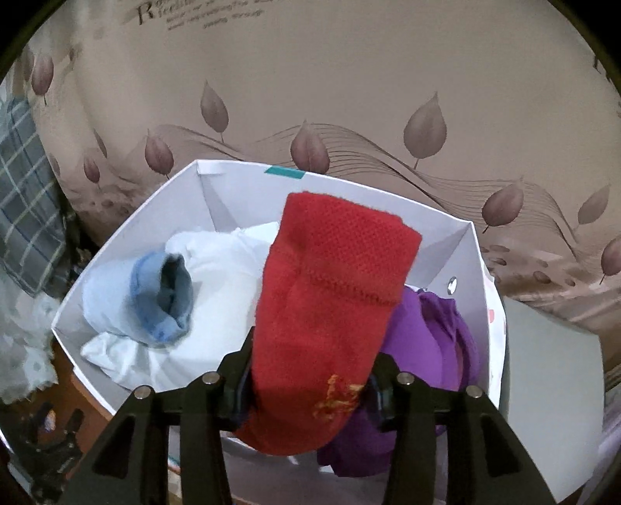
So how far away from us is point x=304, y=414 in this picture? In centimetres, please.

approximately 8.3 cm

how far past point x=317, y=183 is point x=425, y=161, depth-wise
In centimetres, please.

approximately 5.2 cm

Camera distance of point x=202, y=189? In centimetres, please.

approximately 24.9 cm

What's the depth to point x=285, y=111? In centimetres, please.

approximately 26.0 cm

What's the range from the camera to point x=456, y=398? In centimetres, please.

approximately 6.6 cm

